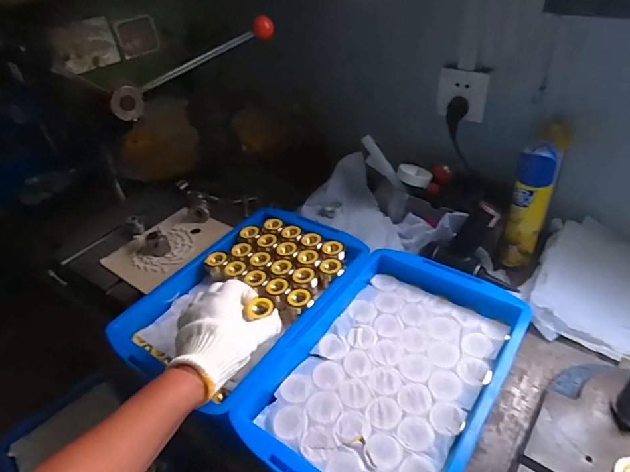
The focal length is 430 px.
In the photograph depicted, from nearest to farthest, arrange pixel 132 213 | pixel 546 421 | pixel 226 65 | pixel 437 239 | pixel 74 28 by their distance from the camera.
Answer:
pixel 546 421 < pixel 74 28 < pixel 437 239 < pixel 226 65 < pixel 132 213

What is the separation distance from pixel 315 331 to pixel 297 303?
5.3cm

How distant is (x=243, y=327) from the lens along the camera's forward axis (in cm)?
47.7

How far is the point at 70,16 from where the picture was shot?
0.564 meters

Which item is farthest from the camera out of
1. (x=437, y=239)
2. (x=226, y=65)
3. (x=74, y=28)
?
(x=226, y=65)

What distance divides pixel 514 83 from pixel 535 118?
0.066m

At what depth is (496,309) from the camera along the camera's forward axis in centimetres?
58.4

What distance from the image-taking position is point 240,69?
0.898 metres

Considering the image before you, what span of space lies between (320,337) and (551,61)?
53.2cm

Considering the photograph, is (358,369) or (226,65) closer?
(358,369)

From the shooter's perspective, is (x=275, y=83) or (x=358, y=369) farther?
(x=275, y=83)

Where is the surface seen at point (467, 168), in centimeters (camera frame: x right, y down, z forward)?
(28.0, -12.3, 77.2)

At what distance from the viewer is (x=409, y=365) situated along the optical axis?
1.797 ft

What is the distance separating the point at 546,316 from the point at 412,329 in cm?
20.7

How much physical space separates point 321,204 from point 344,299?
31.5 cm

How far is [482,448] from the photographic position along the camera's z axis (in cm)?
50.8

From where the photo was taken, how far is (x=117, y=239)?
0.838 meters

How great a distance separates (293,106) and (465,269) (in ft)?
1.808

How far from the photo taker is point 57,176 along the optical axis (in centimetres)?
108.6

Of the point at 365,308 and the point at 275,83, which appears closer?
the point at 365,308

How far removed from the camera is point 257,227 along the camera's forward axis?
0.764 m

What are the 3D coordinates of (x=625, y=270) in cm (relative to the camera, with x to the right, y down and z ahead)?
(47.4, 5.3, 63.5)

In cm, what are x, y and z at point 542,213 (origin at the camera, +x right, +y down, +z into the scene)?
(36.6, -3.6, 67.3)
